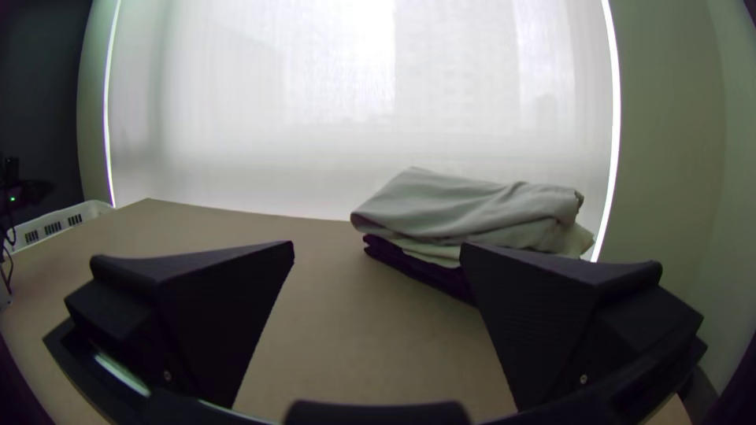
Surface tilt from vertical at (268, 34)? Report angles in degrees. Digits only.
0
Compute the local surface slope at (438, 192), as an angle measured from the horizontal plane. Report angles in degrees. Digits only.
15
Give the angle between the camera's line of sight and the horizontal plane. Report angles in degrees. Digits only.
19
